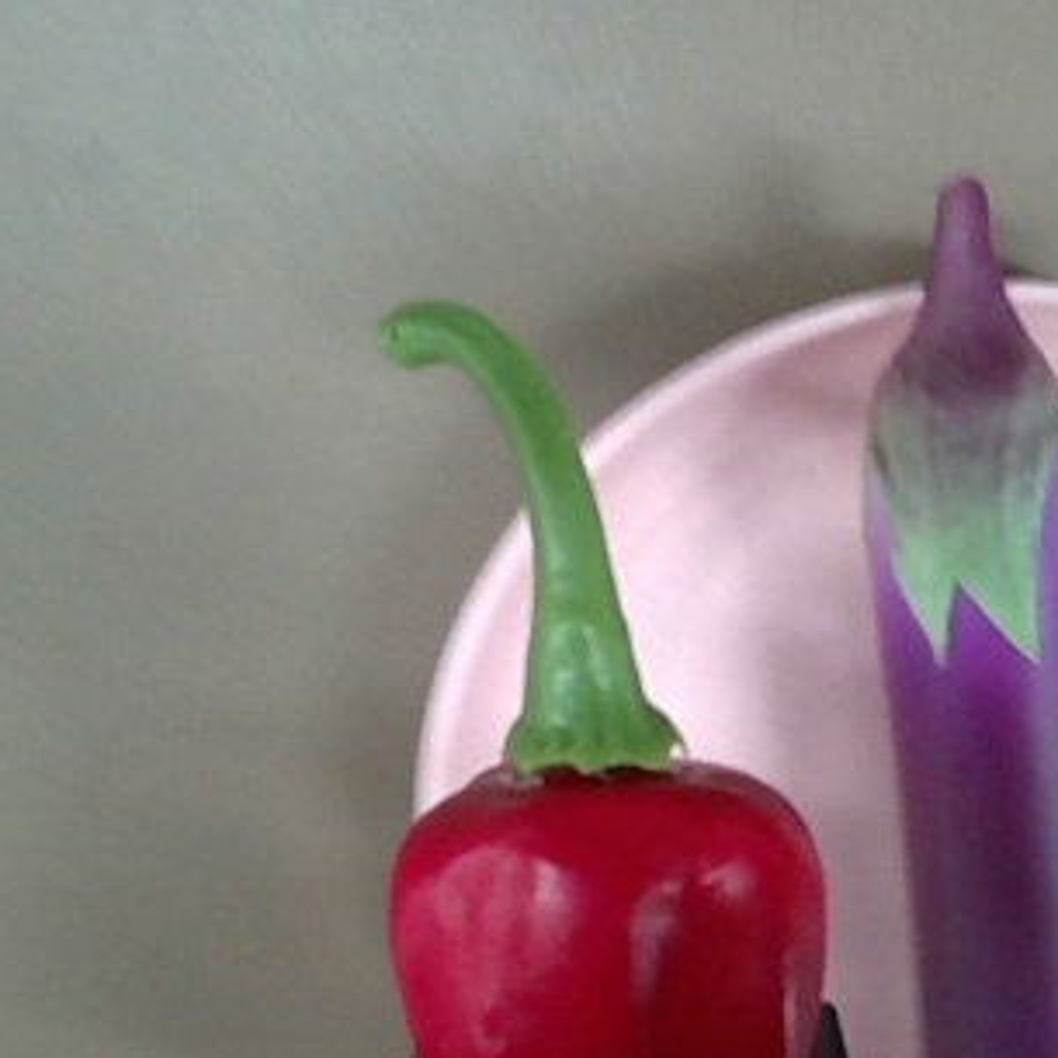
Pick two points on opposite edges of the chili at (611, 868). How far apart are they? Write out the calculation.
Actual span ≈ 4.0 cm
Opposite edges: (392, 871), (819, 866)
Apparent span = √((819 − 392)² + (871 − 866)²) = 427 px
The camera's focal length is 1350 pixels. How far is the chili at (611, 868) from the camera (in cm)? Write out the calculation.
Distance from the camera = focal length × actual span ÷ apparent span = 1350 × 4.0 ÷ 427 = 12.6 cm
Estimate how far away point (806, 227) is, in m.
0.241
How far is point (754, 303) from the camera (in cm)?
24.5
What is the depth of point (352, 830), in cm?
27.1
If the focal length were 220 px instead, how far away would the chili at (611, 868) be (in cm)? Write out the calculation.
Distance from the camera = focal length × actual span ÷ apparent span = 220 × 4.0 ÷ 427 = 2.1 cm
